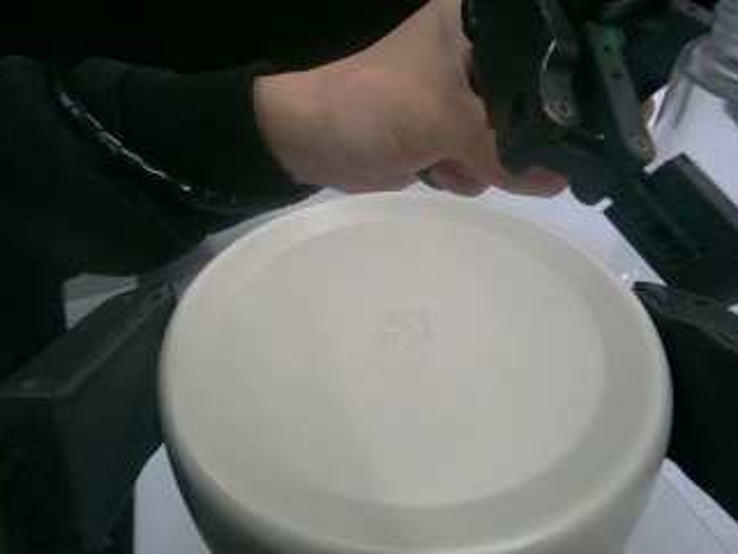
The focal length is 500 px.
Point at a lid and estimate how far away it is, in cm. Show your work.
Location: (409, 370)
Endpoints: (160, 372), (667, 372)
Size in the image = 667 - 160 = 507 px
Real size ~ 7.4 cm
Depth = focal length * real size / size in the image = 500 * 7.4 / 507 = 7.3 cm
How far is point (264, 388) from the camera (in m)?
0.07
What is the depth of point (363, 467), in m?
0.06
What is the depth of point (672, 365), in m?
0.08
